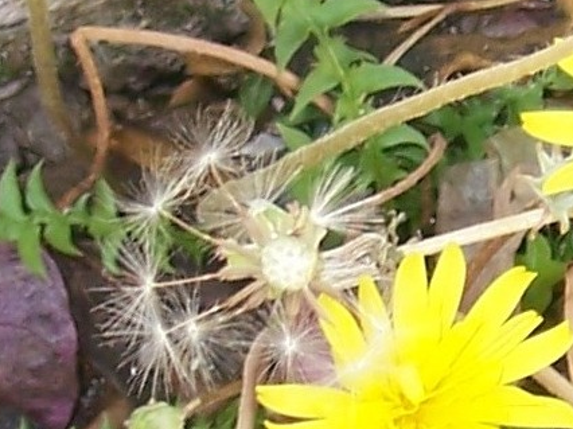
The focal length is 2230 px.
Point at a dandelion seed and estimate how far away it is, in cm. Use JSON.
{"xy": [205, 342], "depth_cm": 24.5}
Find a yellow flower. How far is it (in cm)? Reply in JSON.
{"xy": [427, 413], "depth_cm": 22.6}
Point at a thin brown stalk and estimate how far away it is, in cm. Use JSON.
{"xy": [248, 416], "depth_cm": 24.3}
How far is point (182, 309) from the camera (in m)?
0.246
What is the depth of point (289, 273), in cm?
21.7
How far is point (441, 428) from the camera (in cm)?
22.6
